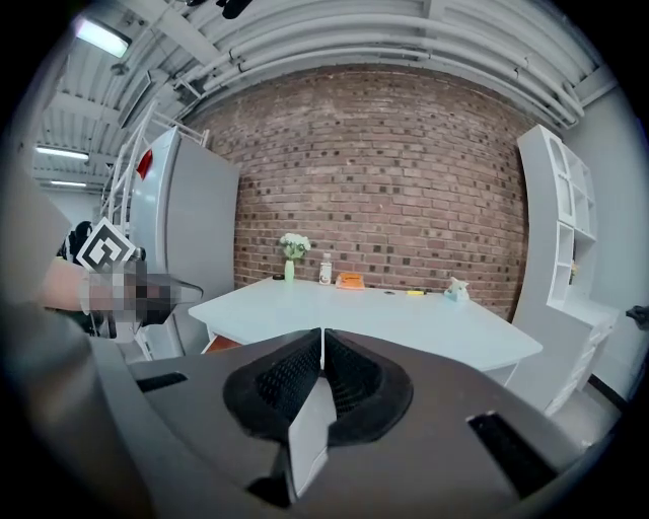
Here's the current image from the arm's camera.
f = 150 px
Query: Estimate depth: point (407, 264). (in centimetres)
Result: 82.7cm.
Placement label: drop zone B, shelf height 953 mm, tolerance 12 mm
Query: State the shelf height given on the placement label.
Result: The shelf height on the label is 953 mm.
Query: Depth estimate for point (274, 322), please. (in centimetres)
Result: 43.7cm.
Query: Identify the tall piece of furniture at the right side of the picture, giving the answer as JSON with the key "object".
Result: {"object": "white shelving unit with open compartments"}
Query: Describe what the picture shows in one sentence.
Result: A fisheye view over a dark gripper shows a white table with a few small items on it in front of a brick wall, with a tall grey cabinet on the left and white shelves on the right.
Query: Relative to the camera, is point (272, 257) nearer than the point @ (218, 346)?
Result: No.
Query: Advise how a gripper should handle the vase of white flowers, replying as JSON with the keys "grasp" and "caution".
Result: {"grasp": "Hold the green vase gently around its body and keep it upright", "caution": "Avoid squeezing the blooms or tipping the vase"}
